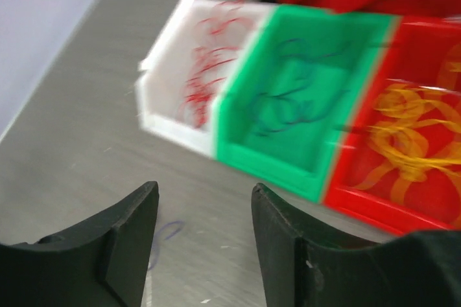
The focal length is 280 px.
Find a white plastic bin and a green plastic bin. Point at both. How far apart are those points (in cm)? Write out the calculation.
White plastic bin: pixel (161, 83), depth ≈ 36.3 cm
Green plastic bin: pixel (293, 96), depth ≈ 34.3 cm
Gap in the image plane ≈ 16.7 cm
Depth gap = 36.3 - 34.3 = 2.0 cm
Distance = √(gap in the image plane² + depth gap²) = √(16.7² + 2.0²) = 16.8 cm
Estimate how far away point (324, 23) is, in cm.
28.6
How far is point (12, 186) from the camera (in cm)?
47.9
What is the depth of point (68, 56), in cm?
57.5
